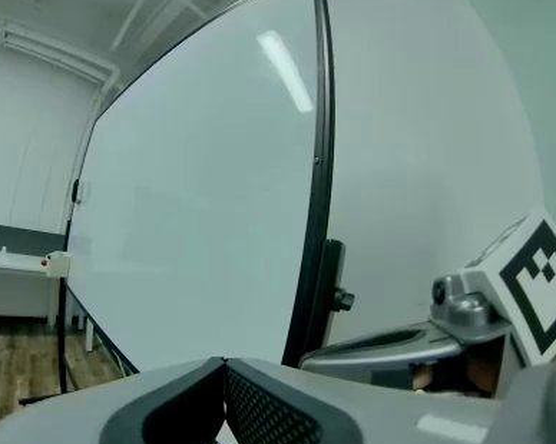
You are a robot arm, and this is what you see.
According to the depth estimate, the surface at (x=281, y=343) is 23 centimeters from the camera.
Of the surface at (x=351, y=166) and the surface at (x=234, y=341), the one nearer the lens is the surface at (x=234, y=341).
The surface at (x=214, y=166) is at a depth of 34 centimeters.
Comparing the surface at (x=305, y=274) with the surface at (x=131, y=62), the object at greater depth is the surface at (x=131, y=62).
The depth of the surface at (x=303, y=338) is 21 centimeters.
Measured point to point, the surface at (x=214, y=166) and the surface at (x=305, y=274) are 23 centimeters apart.
